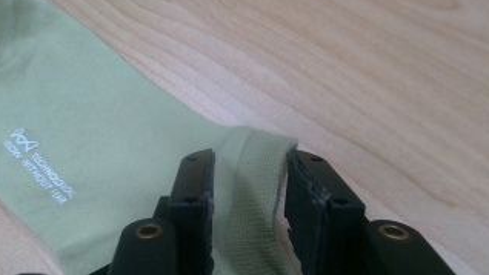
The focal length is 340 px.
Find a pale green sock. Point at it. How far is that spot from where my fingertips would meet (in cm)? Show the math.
Where the fingertips would meet: pixel (244, 183), depth ≈ 11.2 cm
Pale green sock: pixel (73, 137), depth ≈ 12.9 cm
Forward = object depth − fingertip depth = 12.9 − 11.2 = 1.7 cm
Right of the fingertips ≈ -6.5 cm
Down from the fingertips ≈ -1.7 cm
Distance = √(forward² + right² + down²) = √(1.7² + (-6.5)² + (-1.7)²) = 6.9 cm
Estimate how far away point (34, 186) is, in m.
0.132
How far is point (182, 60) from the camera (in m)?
0.155
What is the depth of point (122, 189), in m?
0.112
